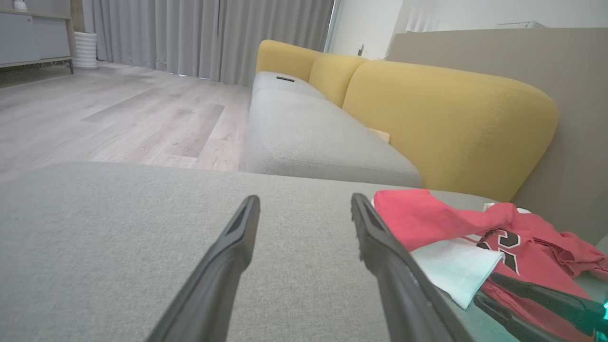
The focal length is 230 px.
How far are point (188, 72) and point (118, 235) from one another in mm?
3702

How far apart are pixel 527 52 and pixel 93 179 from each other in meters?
1.328

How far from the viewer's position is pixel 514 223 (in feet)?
1.372

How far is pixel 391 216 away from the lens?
12.30 inches

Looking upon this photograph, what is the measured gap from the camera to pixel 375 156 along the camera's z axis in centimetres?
75.9

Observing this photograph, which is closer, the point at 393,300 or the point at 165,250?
the point at 393,300

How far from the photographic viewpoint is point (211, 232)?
276mm

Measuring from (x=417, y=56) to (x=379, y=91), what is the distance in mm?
481

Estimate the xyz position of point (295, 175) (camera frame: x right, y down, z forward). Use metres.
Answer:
(-0.025, -0.015, 0.656)

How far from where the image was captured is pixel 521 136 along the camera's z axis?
667mm

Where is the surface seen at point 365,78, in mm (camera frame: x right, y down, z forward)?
(375, -627, 1398)

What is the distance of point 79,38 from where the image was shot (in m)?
2.212

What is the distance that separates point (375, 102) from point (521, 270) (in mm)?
1087

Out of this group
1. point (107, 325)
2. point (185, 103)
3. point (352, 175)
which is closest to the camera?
point (107, 325)

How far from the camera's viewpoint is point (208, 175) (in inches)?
16.12

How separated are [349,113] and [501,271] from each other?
1374mm

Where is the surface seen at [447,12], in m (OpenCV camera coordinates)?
(0.992, -1.176, 1.551)

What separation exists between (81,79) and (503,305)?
307.2cm

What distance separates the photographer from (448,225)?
28.8 centimetres

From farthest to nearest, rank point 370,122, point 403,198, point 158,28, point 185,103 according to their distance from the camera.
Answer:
point 158,28 → point 185,103 → point 370,122 → point 403,198

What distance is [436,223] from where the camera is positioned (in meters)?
0.290

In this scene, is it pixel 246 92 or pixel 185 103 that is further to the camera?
pixel 246 92

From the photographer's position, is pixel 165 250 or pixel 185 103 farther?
pixel 185 103
